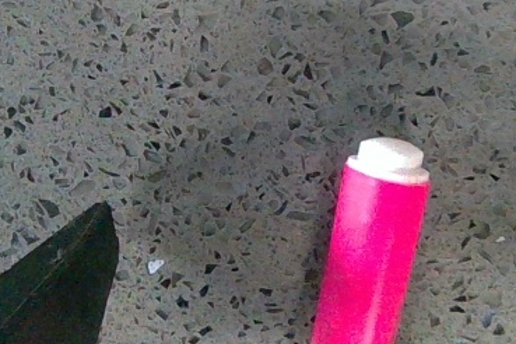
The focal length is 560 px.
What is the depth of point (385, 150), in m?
0.10
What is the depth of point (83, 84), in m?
0.11
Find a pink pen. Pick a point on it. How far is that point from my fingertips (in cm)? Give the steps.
Where the fingertips would meet: at (332, 222), depth ≈ 10.0 cm
Pink pen: at (365, 287), depth ≈ 9.7 cm
Forward = object depth − fingertip depth = 9.7 − 10.0 = -0.3 cm
Right of the fingertips ≈ 0.6 cm
Down from the fingertips ≈ 1.1 cm
Distance = √(forward² + right² + down²) = √((-0.3)² + 0.6² + 1.1²) = 1.3 cm
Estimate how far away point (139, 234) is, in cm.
10.9
